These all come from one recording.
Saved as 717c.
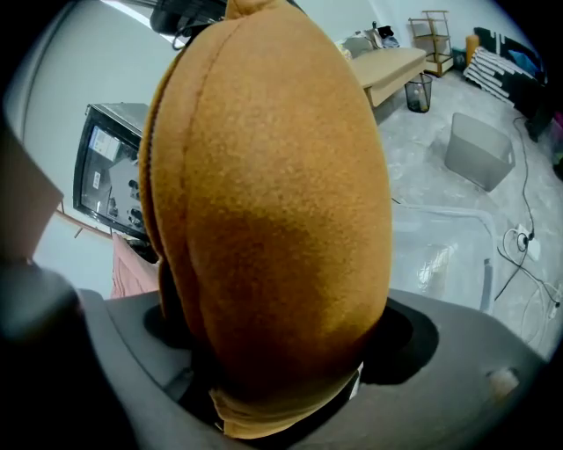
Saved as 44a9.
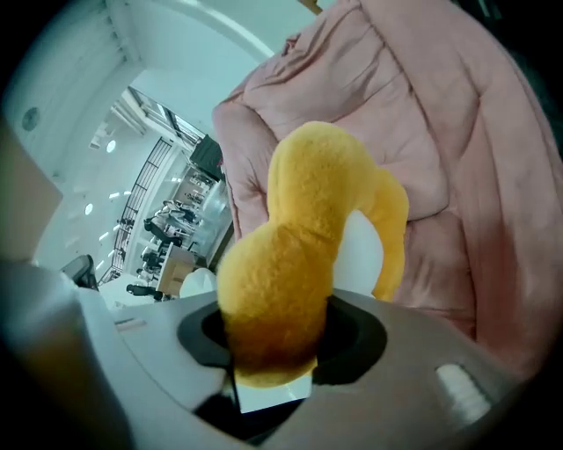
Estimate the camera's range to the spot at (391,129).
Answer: 18.6 cm.
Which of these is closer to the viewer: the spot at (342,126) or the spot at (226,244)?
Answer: The spot at (342,126).
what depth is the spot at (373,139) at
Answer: 21.7 cm.
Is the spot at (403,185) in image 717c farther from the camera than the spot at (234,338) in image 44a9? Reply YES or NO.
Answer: YES.
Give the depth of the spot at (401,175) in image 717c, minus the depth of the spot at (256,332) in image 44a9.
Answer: 51.9 cm.
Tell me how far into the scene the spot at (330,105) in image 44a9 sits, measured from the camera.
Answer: 22.5 cm.
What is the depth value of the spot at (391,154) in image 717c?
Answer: 64.6 cm.
